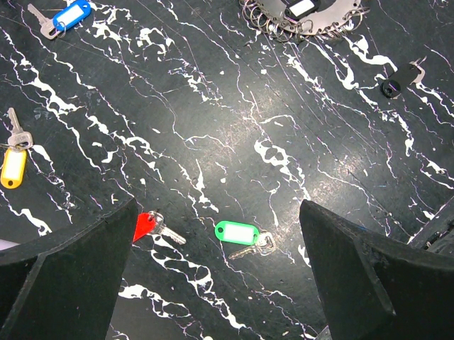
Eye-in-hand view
Pushing the green-tagged key near column 229, row 231 over toward the yellow key near column 13, row 169: right or left, camera view?
left

Imagine arms parked at each side of the frame. Which arm, right or left, would need to stretch more to reach the yellow key near column 13, row 169?
right

If this photo were flipped top-to-bottom, would the blue key near column 78, row 10 be to the right or left of the green-tagged key near column 229, row 231?
left

